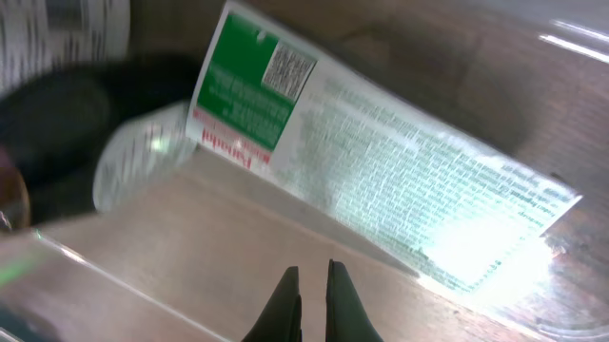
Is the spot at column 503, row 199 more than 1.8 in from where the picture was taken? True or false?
True.
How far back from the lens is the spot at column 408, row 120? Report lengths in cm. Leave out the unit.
9.2
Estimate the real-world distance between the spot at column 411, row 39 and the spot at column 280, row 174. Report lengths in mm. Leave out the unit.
69
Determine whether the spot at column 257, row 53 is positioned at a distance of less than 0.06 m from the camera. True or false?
False.
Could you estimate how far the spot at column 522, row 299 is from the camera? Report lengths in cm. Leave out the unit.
13.8
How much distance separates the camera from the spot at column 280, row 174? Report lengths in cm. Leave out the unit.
10.9
